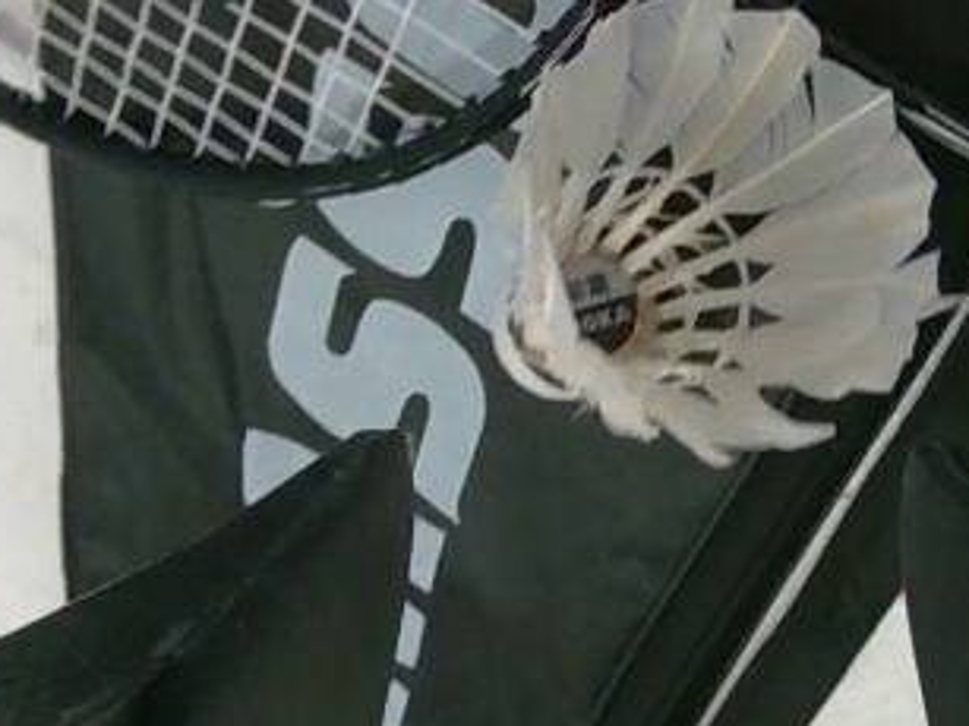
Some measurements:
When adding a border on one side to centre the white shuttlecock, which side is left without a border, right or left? Left.
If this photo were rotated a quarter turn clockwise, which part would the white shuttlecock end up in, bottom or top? Bottom.
